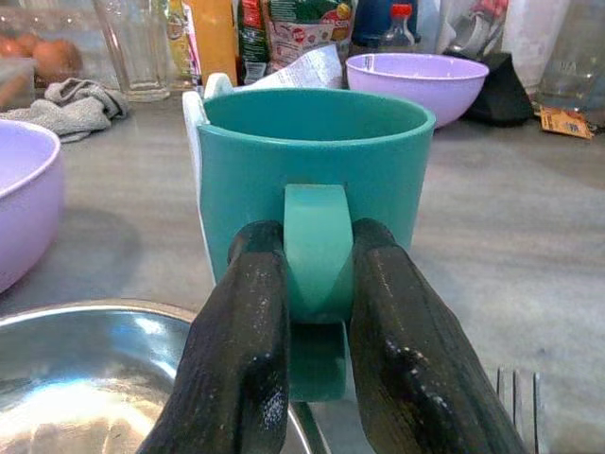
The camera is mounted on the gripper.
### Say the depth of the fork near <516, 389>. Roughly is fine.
About 14 centimetres from the camera.

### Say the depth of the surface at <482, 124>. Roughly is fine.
About 42 centimetres from the camera.

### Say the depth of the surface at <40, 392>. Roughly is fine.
About 14 centimetres from the camera.

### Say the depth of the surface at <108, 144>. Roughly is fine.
About 39 centimetres from the camera.

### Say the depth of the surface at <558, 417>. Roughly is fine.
About 13 centimetres from the camera.

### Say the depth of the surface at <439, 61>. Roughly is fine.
About 43 centimetres from the camera.

